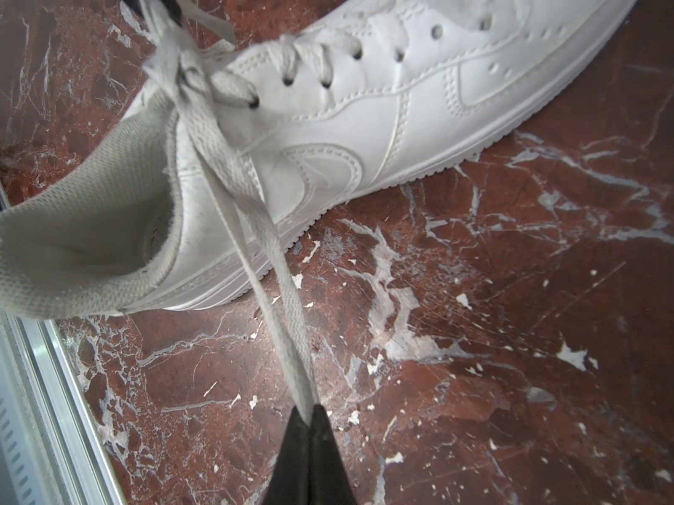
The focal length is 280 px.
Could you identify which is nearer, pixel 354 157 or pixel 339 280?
pixel 354 157

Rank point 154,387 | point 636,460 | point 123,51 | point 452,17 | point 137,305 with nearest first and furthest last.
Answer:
point 452,17
point 137,305
point 636,460
point 154,387
point 123,51

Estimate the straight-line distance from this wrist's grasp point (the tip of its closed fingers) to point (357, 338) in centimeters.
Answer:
8.1

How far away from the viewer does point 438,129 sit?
118 millimetres

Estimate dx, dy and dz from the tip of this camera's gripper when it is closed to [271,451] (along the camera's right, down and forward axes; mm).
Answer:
(-31, 70, 87)

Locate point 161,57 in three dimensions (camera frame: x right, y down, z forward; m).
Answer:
(-0.052, -0.054, 0.079)

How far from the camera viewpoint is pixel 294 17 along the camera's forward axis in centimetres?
19.2

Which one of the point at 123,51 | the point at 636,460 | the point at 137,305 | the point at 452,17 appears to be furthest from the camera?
the point at 123,51

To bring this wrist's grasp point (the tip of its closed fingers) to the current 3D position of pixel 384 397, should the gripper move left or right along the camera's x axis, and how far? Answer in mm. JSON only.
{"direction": "right", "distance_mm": 38}

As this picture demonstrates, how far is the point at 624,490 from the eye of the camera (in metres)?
0.139

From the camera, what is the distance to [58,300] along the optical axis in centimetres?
9.7

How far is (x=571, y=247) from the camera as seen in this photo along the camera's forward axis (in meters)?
0.149

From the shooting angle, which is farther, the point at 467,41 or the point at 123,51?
the point at 123,51

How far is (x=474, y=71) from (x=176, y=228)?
4.63 inches

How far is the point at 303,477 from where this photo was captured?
2.50 inches

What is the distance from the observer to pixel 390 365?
0.542ft

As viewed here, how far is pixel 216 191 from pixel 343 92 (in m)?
0.053

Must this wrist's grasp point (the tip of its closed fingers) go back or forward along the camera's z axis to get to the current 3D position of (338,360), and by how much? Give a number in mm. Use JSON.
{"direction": "forward", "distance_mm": 79}

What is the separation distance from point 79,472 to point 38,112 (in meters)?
0.331

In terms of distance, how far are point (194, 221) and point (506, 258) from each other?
0.148 metres

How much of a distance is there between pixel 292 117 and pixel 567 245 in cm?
14.0

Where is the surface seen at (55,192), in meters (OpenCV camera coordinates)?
(-0.123, -0.024, 0.111)

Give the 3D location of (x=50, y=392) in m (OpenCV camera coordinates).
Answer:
(-0.268, 0.123, 0.236)

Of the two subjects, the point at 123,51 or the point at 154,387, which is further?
the point at 123,51

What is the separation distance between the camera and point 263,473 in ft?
0.592

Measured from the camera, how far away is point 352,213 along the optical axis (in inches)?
6.90

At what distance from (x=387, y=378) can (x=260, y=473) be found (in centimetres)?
10.5
